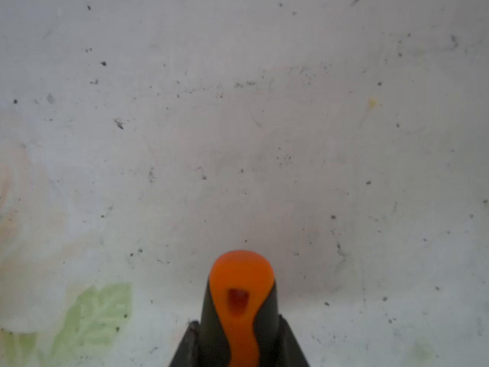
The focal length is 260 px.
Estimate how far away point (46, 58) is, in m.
0.130
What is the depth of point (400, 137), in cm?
12.2
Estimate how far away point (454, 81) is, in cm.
12.1
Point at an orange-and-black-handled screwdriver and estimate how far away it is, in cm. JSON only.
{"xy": [238, 327], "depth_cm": 7.2}
